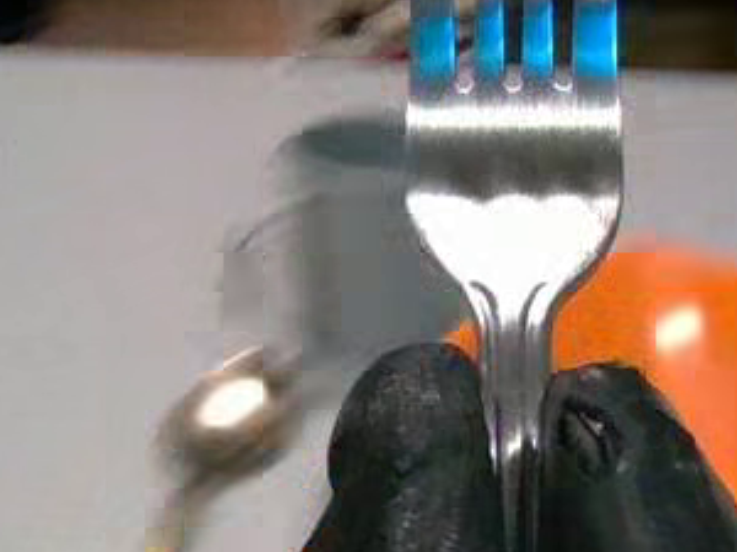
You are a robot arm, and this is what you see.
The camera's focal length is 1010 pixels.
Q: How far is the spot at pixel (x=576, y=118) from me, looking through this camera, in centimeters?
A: 11.7 centimeters
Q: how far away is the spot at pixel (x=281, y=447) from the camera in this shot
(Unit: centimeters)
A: 31.2 centimeters
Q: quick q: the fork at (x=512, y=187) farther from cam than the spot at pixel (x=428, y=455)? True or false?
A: true
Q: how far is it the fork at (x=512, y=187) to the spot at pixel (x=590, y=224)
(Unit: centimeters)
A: 1.0 centimeters
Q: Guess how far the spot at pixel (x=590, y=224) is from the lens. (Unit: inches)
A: 4.3 inches
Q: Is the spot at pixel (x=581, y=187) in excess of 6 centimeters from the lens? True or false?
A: true
